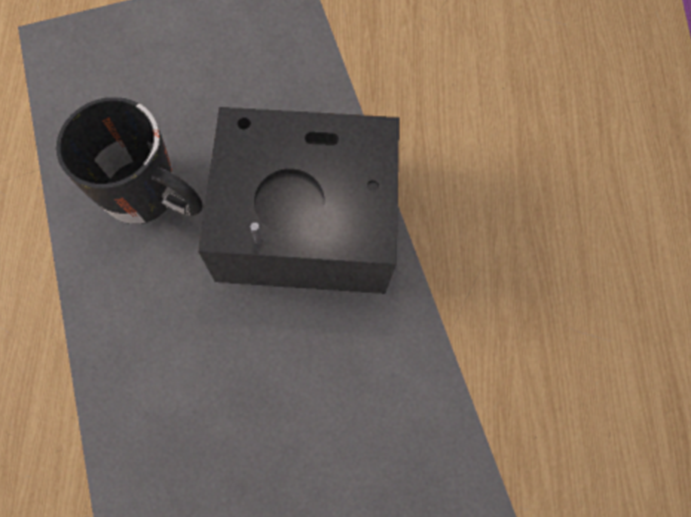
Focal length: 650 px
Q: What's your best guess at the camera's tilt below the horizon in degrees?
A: 72
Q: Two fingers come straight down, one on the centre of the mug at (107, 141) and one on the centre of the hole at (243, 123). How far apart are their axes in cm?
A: 9.6
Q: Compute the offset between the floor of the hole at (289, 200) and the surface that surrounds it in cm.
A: 0.8
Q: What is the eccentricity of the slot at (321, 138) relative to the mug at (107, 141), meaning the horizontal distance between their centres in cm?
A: 15.1
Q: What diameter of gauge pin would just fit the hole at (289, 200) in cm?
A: 4.9
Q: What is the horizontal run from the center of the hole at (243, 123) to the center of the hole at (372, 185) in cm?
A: 10.5
